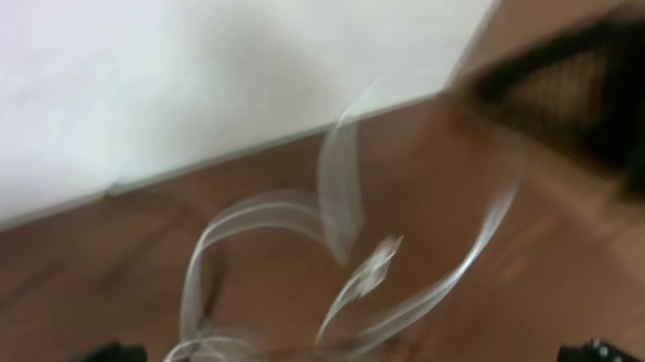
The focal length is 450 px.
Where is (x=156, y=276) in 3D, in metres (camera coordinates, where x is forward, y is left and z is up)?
(0.466, 0.167, -0.097)

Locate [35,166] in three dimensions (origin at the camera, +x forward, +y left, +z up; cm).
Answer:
(43.6, 26.5, 1.3)

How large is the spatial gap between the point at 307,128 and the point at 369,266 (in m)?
0.240

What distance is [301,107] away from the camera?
0.641m

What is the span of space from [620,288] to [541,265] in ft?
0.503

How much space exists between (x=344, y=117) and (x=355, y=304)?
331 mm

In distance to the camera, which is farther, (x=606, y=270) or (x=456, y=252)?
(x=606, y=270)

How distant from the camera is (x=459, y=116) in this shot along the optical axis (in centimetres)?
87.7

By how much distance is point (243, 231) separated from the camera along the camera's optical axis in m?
0.536

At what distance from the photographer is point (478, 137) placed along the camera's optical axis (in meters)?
0.849

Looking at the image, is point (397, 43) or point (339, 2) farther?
point (397, 43)

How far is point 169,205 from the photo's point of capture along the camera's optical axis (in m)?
0.528

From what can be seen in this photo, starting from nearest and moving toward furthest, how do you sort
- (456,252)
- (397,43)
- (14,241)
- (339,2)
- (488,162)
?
1. (14,241)
2. (339,2)
3. (456,252)
4. (397,43)
5. (488,162)

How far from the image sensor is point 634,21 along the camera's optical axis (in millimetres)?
161

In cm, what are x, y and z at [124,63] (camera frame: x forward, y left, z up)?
(41.7, 17.4, 10.3)

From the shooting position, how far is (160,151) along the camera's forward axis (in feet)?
1.727

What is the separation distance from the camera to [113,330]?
41.7 centimetres

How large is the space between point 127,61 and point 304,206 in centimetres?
26.7

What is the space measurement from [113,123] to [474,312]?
467mm

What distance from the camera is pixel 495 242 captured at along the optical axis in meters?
0.662

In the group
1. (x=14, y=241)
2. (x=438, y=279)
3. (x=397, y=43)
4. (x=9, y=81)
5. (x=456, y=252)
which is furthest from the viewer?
(x=397, y=43)

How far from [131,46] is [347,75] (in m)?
0.317

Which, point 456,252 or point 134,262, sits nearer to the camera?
point 134,262
